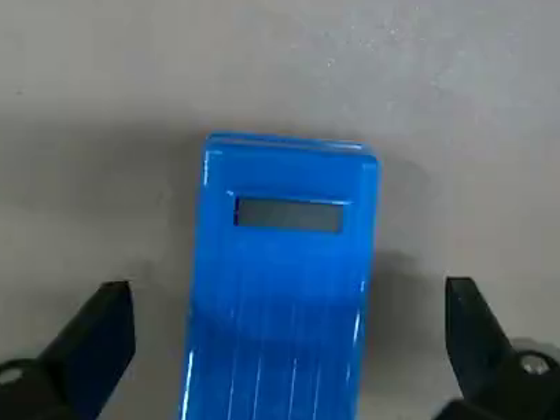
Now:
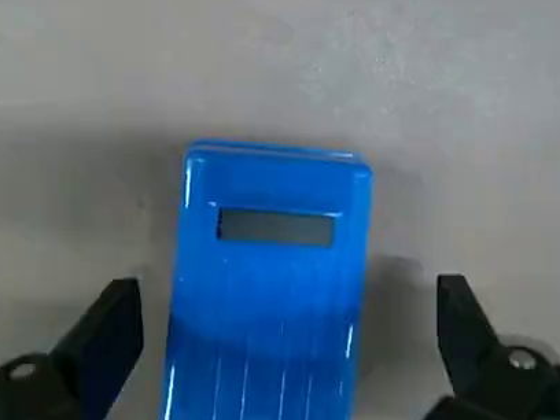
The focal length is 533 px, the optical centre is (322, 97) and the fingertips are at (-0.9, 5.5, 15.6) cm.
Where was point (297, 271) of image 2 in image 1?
[309, 258]
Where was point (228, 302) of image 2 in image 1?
[244, 289]
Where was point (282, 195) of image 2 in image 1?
[294, 184]
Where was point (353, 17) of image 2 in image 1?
[360, 15]
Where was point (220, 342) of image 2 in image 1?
[235, 328]
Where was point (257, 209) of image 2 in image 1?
[271, 197]
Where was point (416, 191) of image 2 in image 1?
[420, 183]
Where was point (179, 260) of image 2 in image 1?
[199, 246]
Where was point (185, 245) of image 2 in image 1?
[205, 231]
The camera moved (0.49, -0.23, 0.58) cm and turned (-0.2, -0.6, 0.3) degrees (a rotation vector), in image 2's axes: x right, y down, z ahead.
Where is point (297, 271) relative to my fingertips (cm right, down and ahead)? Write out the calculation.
Match in image 1: (309, 258)
Lens distortion: small
Corrected for the turn = (309, 258) rotated by (0.2, 0.6, -0.3) degrees = (315, 256)
Disparity in x = 315 - 297 = 18 px
Pixels from centre = 315 - 322 = -7 px
Depth = (focal length · move right - pixels from centre · move ahead) / disparity = (533 · 0.49 - (-7) · 0.58) / 18 = (261.17 - (-4.06)) / 18 = 265.23 / 18 = 14.7 cm
Right of the camera = (x - centre x) · depth / focal length = (297 - 322) · 14.7 / 533 = -0.7 cm
Down from the camera = (y - centre y) · depth / focal length = (271 - 97) · 14.7 / 533 = 4.8 cm
From the fingertips = (right, down, depth) - fingertips = (-0.7, 4.8, 14.7) - (-0.9, 5.5, 15.6) = (0.2, -0.7, -0.9) cm
Between the fingers? yes
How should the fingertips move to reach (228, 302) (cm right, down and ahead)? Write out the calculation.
Match in image 1: (244, 289)
Lens distortion: small
Corrected for the turn = (244, 289) rotated by (0.2, 0.6, -0.3) degrees = (251, 287)
Disparity in x = 251 - 228 = 23 px
Pixels from centre = 251 - 322 = -71 px
Depth = (focal length · move right - pixels from centre · move ahead) / disparity = (533 · 0.49 - (-71) · 0.58) / 23 = (261.17 - (-41.18)) / 23 = 302.35 / 23 = 13.1 cm
Right of the camera = (x - centre x) · depth / focal length = (228 - 322) · 13.1 / 533 = -2.3 cm
Down from the camera = (y - centre y) · depth / focal length = (302 - 97) · 13.1 / 533 = 5.0 cm
From the fingertips = (right, down, depth) - fingertips = (-2.3, 5.0, 13.1) - (-0.9, 5.5, 15.6) = (-1.4, -0.5, -2.5) cm
Between the fingers? yes
